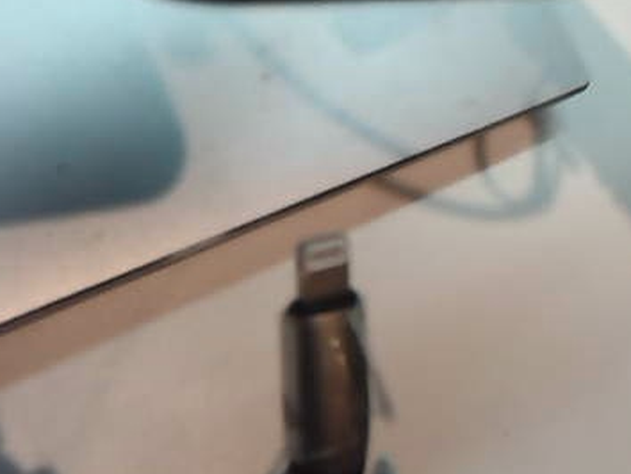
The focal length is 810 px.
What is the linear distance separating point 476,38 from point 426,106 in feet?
0.114

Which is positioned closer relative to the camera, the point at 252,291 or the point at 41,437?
the point at 41,437

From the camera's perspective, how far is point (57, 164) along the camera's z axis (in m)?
0.184

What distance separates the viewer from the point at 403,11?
0.783 feet

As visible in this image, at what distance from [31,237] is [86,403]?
0.040 meters

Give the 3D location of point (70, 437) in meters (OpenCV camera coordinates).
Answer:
(-0.053, 0.043, 0.189)

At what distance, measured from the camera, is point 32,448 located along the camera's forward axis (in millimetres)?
186

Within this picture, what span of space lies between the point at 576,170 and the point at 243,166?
13.5 cm

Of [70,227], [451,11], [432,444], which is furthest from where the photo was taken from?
[451,11]

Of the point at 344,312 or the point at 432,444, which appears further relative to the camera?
the point at 432,444

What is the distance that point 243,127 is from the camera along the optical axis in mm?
206

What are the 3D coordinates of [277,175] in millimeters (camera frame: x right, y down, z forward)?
(-10, -16, 207)

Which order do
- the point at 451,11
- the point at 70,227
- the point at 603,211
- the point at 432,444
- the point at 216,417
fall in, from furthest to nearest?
1. the point at 603,211
2. the point at 451,11
3. the point at 432,444
4. the point at 216,417
5. the point at 70,227

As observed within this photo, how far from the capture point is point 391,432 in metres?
0.223

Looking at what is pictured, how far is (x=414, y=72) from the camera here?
0.235 meters

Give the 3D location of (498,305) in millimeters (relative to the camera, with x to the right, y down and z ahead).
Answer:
(57, 22, 249)

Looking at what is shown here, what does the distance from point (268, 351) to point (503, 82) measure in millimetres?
112

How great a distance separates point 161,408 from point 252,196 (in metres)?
0.054

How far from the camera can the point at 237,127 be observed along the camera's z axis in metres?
0.206

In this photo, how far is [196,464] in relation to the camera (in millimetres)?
199

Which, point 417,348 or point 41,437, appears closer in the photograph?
point 41,437

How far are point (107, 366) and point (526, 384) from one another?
0.403 ft

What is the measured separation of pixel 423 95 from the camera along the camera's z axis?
23.5cm
